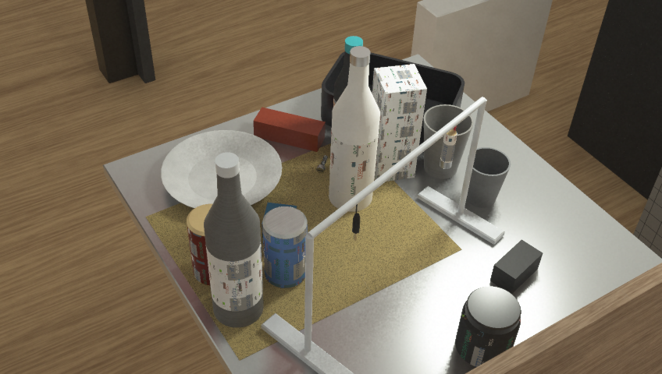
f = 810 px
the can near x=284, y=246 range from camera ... 3.9ft
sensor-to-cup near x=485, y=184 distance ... 4.4ft
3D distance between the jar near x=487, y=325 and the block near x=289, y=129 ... 1.8ft
